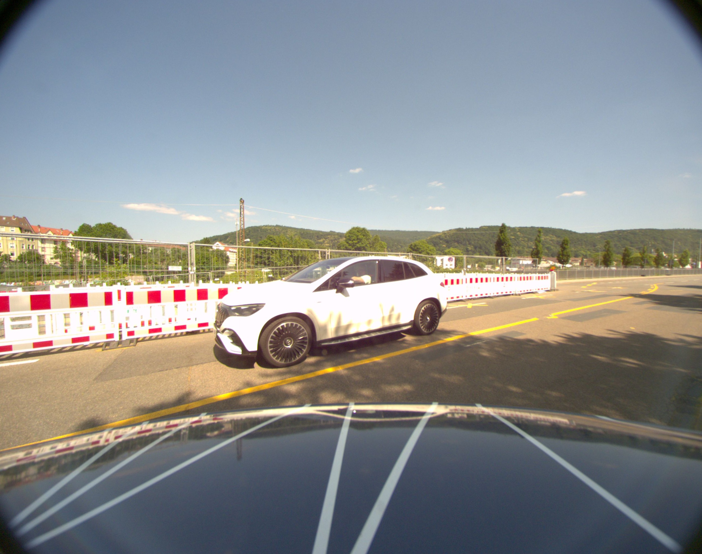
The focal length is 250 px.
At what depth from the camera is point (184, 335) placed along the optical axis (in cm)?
498

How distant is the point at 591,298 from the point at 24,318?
62.0 feet

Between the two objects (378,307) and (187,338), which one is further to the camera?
(187,338)

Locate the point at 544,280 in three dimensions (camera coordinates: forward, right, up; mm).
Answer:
(14220, 11103, -36)

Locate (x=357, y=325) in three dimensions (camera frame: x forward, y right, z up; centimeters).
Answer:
(412, 9, -77)

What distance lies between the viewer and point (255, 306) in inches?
143

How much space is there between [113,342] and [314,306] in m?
4.05

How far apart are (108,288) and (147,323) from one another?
730 inches

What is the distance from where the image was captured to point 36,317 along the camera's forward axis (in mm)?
3806

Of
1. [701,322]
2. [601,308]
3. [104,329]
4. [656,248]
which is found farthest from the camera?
[656,248]

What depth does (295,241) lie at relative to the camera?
2256 centimetres

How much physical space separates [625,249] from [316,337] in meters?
61.8

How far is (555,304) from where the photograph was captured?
33.7 ft

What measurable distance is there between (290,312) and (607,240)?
182 ft

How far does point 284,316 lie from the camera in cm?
346

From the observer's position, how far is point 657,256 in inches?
1913

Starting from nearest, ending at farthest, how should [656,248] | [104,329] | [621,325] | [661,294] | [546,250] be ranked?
[104,329], [621,325], [661,294], [546,250], [656,248]

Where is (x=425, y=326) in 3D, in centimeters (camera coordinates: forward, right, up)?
(510, 150, -96)

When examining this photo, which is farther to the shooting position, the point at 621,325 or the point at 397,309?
the point at 621,325

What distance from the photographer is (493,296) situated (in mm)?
11522

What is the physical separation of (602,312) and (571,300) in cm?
279

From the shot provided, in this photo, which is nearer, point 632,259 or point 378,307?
point 378,307

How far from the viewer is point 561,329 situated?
6432mm
